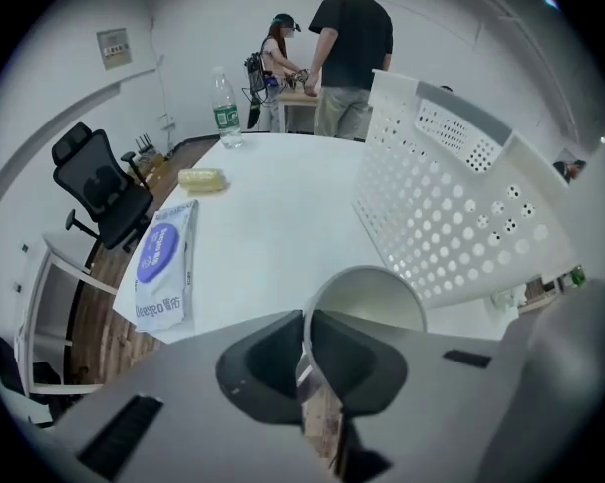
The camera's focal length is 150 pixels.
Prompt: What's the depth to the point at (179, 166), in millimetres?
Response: 1605

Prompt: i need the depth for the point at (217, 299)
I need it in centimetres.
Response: 18.2

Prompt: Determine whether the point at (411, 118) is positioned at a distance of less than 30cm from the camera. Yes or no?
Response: Yes

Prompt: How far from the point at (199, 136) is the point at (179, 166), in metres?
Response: 0.848

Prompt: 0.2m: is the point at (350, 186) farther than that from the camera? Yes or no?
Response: Yes

